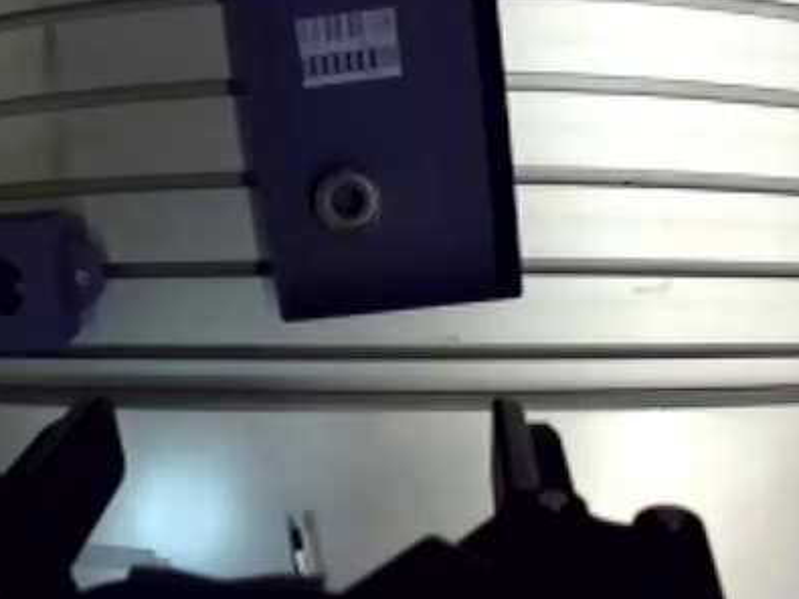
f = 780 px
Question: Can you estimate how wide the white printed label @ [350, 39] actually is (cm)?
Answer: 4.9 cm

